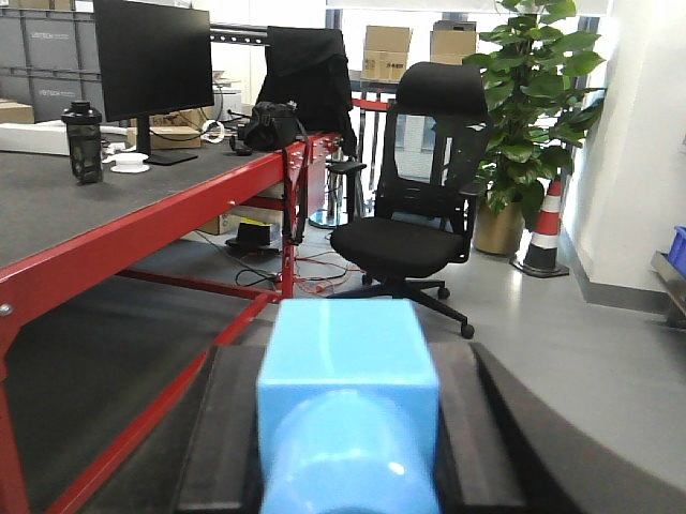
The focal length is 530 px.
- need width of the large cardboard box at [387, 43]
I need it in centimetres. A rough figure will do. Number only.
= 24
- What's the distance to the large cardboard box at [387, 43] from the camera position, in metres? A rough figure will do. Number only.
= 2.94
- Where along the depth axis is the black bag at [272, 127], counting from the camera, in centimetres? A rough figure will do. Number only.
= 188
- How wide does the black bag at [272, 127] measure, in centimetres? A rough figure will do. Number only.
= 16
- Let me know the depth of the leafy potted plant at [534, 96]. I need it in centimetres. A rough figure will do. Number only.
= 269
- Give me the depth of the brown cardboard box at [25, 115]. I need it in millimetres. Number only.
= 1935
